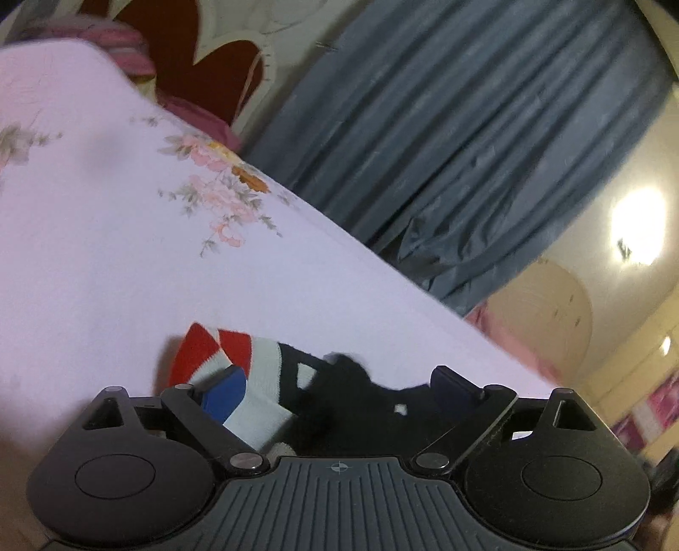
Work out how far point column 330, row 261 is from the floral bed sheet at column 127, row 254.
20.0 centimeters
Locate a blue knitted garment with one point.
Not in this picture
